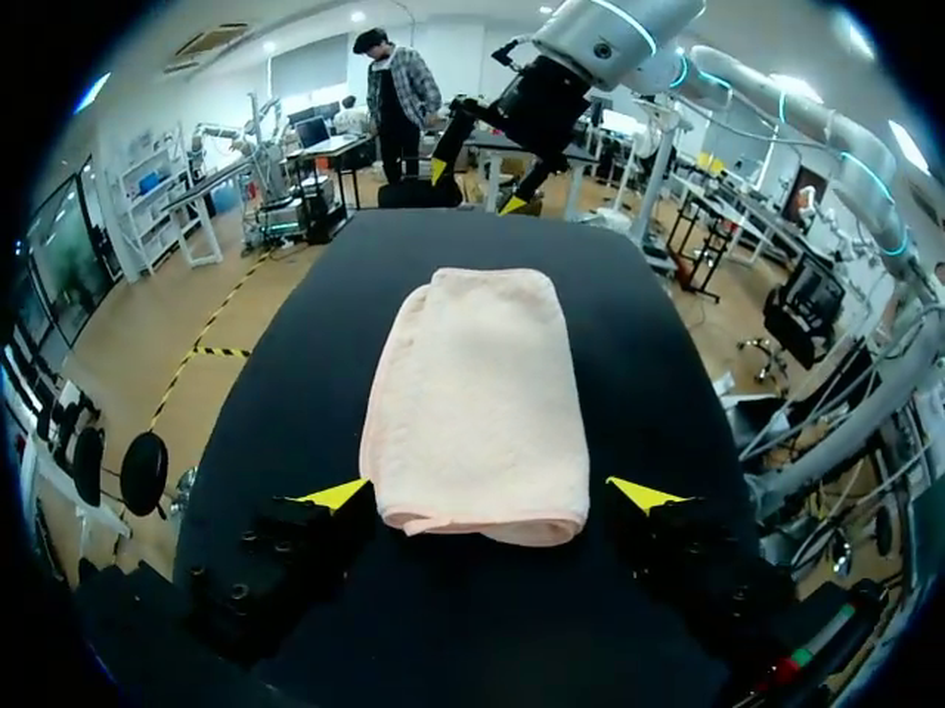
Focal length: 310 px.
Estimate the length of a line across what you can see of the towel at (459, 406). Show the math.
True size ≈ 21.5 cm
Endpoints: (367, 405), (578, 409)
Size in the image = √((578 - 367)² + (409 - 405)²) = 211 px
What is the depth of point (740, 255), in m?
2.490
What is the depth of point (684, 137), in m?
2.869
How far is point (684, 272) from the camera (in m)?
1.924
